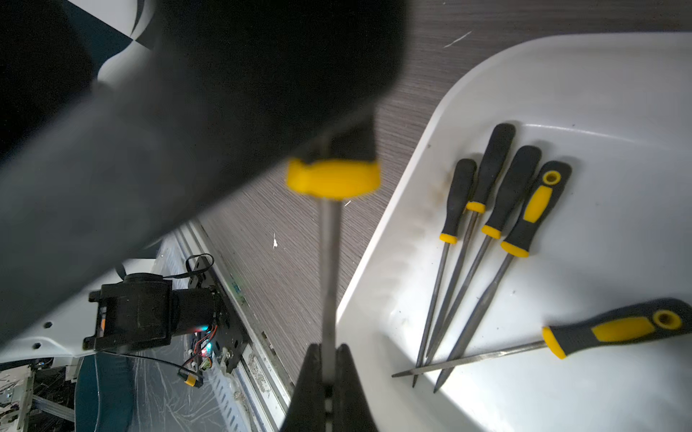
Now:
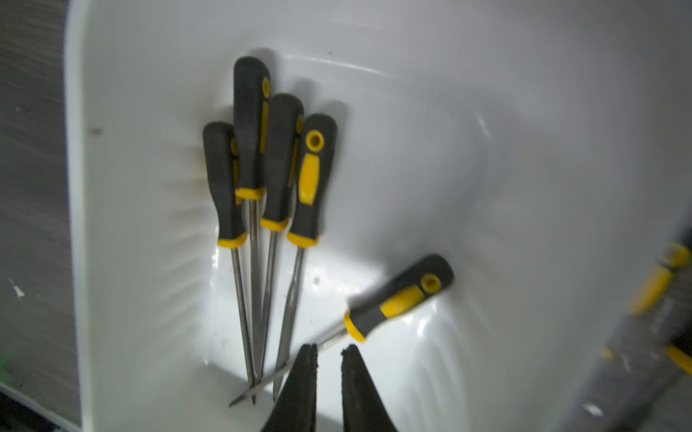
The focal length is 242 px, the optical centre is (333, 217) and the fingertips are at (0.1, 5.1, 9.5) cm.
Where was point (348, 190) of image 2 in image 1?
[570, 222]
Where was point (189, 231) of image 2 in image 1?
[419, 224]
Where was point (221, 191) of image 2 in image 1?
[455, 201]
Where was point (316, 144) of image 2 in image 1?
[552, 180]
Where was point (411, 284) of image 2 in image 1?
[638, 315]
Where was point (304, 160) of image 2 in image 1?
[537, 189]
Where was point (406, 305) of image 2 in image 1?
[628, 334]
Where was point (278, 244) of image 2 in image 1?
[488, 249]
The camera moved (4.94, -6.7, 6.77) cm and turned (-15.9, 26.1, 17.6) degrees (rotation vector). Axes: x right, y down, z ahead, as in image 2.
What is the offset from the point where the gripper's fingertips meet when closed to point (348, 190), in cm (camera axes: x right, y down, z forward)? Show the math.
In image 1: (570, 222)
Lens distortion: small
Without the rotation = (570, 222) rotated by (15.9, -26.1, -17.6) degrees = (405, 117)
Disparity in y = 117 - 190 = -73 px
Pixels from centre = 117 - 217 = -100 px
Depth = (focal length · move down - pixels from centre · move ahead) / disparity = (242 · (-6.7) - (-100) · 6.77) / (-73) = (-1621.4 - (-677)) / (-73) = -944.4 / (-73) = 12.9 cm
Right of the camera = (x - centre x) · depth / focal length = (348 - 333) · 12.9 / 242 = 0.8 cm
Down from the camera = (y - centre y) · depth / focal length = (190 - 217) · 12.9 / 242 = -1.4 cm
From the fingertips = (right, down, depth) - fingertips = (0.8, -1.4, 12.9) - (0.1, 5.1, 9.5) = (0.7, -6.5, 3.4) cm
Would the fingertips close on that exact spot? no
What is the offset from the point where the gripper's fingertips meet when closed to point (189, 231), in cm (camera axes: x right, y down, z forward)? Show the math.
In image 1: (419, 224)
Lens distortion: small
Without the rotation = (419, 224) rotated by (15.9, -26.1, -17.6) degrees = (295, 147)
Disparity in x = 295 - 189 = 106 px
Pixels from centre = 295 - 333 = -38 px
Depth = (focal length · move right - pixels from centre · move ahead) / disparity = (242 · 4.94 - (-38) · 6.77) / 106 = (1195.48 - (-257.26)) / 106 = 1452.74 / 106 = 13.7 cm
Right of the camera = (x - centre x) · depth / focal length = (189 - 333) · 13.7 / 242 = -8.2 cm
Down from the camera = (y - centre y) · depth / focal length = (231 - 217) · 13.7 / 242 = 0.8 cm
From the fingertips = (right, down, depth) - fingertips = (-8.2, 0.8, 13.7) - (0.1, 5.1, 9.5) = (-8.3, -4.3, 4.2) cm
Would the fingertips close on that exact spot? no
